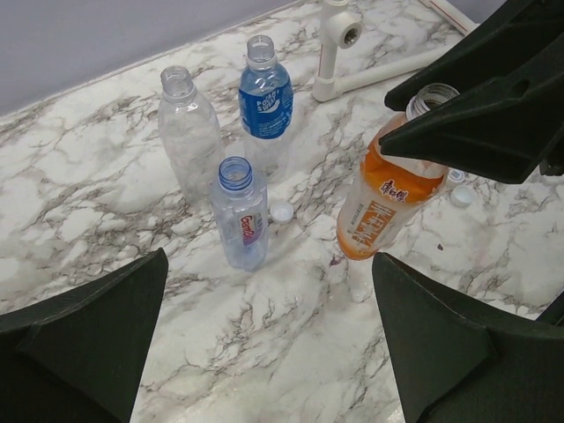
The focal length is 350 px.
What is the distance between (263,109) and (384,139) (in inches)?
8.10

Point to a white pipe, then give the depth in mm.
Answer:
[332,47], 494 mm

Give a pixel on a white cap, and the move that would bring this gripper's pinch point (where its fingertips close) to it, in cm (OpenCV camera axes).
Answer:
(280, 211), offset (0.1, -2.6, 34.0)

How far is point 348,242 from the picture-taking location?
0.343 metres

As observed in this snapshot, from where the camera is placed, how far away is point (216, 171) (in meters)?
0.428

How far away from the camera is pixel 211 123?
362mm

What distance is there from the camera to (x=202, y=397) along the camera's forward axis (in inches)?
14.76

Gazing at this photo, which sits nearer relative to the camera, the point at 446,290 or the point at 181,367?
the point at 446,290

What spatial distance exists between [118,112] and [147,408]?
446mm

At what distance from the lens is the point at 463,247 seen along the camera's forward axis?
47.8 centimetres

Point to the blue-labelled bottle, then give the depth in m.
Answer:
(266, 98), 0.377 m

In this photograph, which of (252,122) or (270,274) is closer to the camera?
(252,122)

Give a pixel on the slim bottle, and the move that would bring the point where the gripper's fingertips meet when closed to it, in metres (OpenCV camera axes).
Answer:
(240, 212), offset (-0.034, -0.022, 0.169)

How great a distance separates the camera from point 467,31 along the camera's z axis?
2.260 feet

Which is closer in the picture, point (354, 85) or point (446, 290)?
point (446, 290)

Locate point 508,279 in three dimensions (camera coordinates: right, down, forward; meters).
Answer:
(0.300, 0.086, 0.458)

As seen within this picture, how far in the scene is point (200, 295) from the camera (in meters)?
0.429

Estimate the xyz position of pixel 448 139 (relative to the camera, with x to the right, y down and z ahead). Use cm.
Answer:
(9.0, -4.2, 19.0)

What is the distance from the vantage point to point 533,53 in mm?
183

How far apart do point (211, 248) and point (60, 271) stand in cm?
19.2

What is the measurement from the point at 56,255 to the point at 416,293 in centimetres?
48.1

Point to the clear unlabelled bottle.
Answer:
(189,132)
